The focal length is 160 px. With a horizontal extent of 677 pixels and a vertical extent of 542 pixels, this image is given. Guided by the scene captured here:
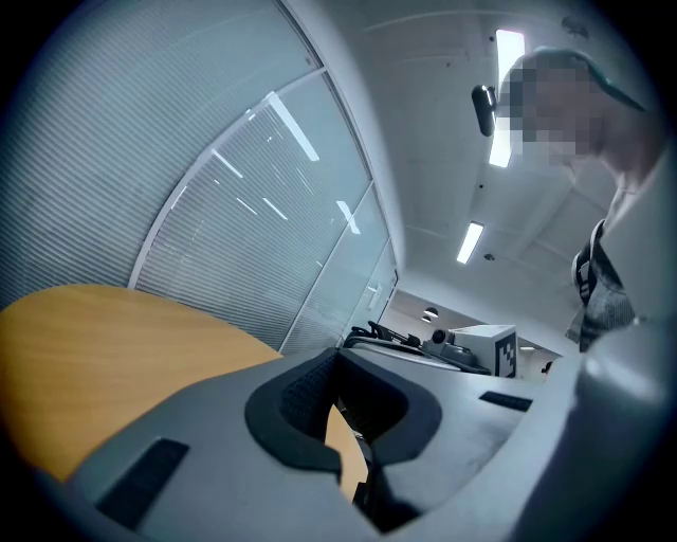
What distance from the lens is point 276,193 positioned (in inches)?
32.36

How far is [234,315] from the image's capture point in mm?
845

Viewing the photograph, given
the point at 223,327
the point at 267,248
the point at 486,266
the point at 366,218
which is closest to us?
the point at 223,327

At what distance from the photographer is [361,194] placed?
1.476 meters

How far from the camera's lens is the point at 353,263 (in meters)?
1.790

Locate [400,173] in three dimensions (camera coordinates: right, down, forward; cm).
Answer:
(95.0, -149.5, 210.2)

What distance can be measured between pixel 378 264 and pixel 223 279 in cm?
205.4

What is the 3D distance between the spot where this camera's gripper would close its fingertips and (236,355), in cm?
61.8

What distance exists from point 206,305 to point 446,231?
3.815 m

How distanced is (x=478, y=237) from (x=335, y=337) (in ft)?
8.340

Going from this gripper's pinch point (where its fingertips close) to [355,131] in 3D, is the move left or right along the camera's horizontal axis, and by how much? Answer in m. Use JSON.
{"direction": "right", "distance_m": 0.145}

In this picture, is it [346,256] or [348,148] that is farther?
[346,256]

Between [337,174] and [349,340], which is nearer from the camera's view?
[349,340]

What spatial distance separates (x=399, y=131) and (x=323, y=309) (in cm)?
244.8

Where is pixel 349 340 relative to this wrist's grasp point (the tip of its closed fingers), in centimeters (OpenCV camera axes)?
(4.6, 25.3, 56.9)

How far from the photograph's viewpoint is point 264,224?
0.837 meters

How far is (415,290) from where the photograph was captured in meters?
4.009

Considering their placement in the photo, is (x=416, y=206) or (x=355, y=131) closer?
(x=355, y=131)

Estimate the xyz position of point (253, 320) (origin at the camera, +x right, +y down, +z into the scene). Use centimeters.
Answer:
(-55.8, 32.2, 96.7)

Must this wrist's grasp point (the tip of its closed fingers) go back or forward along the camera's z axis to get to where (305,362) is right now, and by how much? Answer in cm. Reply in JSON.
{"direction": "back", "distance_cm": 2.5}

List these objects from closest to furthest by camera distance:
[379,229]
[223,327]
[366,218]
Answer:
1. [223,327]
2. [366,218]
3. [379,229]

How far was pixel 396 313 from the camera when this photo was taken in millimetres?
5066

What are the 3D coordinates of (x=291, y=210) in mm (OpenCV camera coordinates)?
(-288, -386, 941)

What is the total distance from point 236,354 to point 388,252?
99.95 inches

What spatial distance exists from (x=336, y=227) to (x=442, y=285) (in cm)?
386.0

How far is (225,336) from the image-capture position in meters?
0.585

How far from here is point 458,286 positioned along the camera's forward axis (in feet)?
12.203
